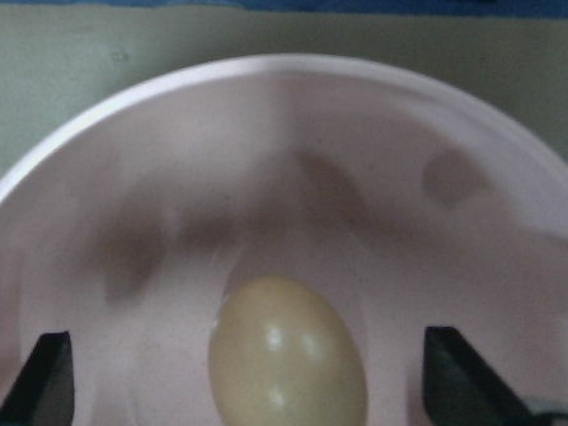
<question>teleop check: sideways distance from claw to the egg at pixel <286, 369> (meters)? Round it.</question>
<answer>right: 0.01 meters</answer>
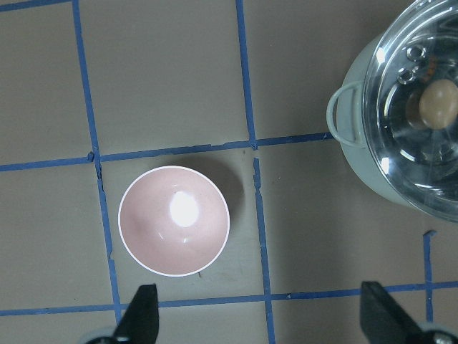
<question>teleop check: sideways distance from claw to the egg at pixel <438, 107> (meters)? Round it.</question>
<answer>right: 0.23 meters</answer>
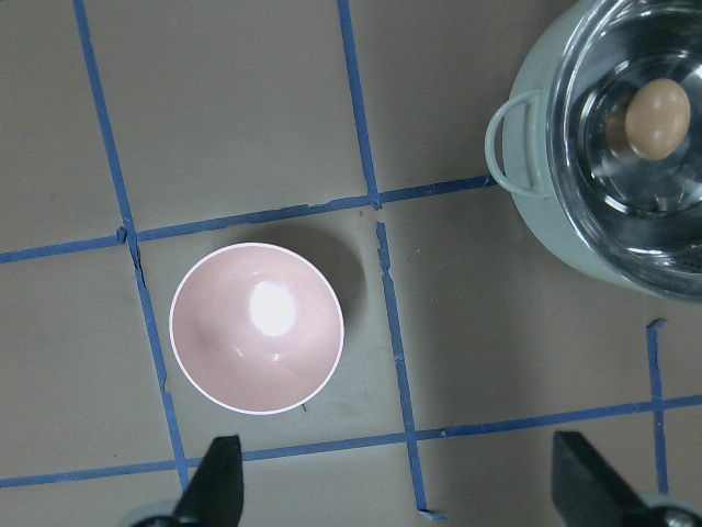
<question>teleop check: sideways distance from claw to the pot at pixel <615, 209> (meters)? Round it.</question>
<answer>right: 0.20 meters</answer>
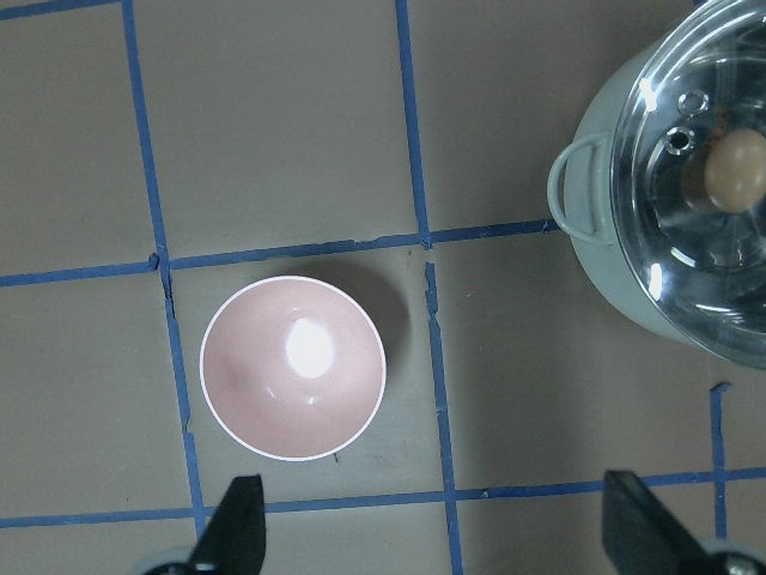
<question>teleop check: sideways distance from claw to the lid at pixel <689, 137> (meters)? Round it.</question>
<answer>right: 0.21 meters</answer>
